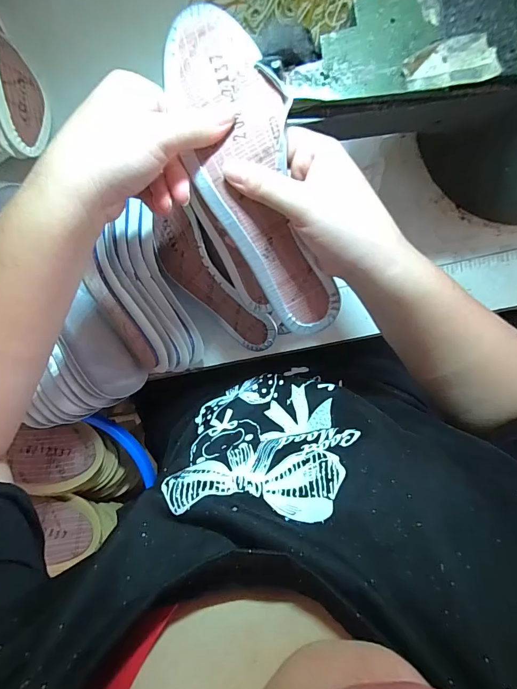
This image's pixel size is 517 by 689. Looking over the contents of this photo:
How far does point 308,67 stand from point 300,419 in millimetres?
266

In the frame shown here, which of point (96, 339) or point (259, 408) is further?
point (96, 339)

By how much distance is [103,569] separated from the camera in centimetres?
20.3

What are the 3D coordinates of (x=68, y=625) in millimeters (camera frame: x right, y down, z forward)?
(-96, 142, 177)

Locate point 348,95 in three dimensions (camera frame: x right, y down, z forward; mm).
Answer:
(60, -168, 256)

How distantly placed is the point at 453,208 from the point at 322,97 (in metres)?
0.248

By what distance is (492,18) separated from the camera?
0.245 meters

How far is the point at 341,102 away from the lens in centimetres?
26.2

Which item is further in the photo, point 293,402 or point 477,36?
point 293,402

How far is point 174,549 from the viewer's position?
0.713ft

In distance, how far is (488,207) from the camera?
41.3cm

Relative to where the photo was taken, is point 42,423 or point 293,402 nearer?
point 293,402

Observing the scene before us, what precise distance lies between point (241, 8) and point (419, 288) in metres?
0.398

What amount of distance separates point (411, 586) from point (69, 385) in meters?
0.388

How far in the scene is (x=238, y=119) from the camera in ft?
0.820

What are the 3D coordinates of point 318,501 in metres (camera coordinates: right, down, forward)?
(0.036, 0.096, 0.222)

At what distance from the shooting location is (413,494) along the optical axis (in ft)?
0.652

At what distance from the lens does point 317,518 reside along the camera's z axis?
0.711ft

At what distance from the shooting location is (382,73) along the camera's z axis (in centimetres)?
25.2

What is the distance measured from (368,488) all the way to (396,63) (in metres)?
0.271

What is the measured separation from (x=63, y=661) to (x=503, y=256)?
518mm

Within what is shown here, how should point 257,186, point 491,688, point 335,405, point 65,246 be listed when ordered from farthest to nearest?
point 335,405, point 257,186, point 65,246, point 491,688

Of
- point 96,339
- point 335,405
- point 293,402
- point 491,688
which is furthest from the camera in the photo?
point 96,339
